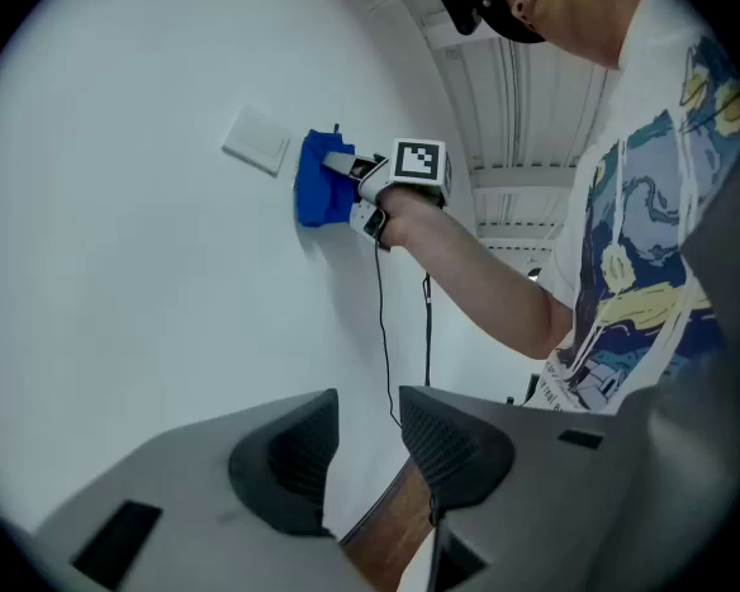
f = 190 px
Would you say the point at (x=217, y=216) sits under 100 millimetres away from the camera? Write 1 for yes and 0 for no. 0
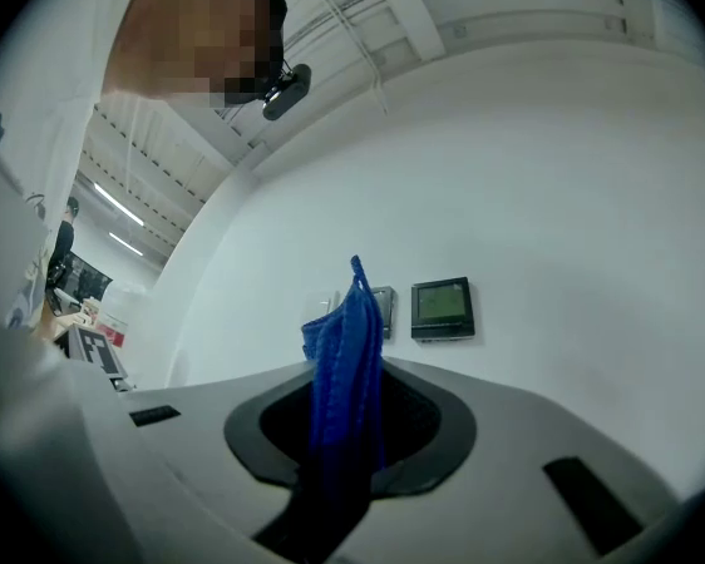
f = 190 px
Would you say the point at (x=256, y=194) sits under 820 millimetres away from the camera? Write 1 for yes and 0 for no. 0
